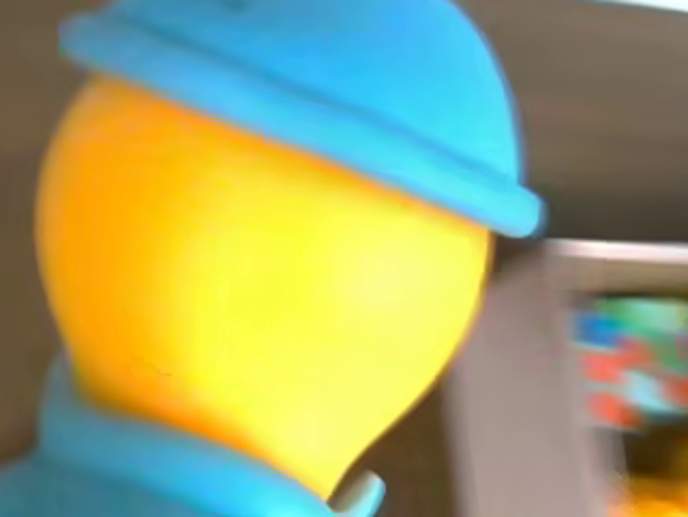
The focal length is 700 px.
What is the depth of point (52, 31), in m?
0.350
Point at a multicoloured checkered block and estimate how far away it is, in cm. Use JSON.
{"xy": [652, 350], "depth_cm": 33.0}
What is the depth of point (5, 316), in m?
0.314
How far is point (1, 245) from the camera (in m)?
0.320
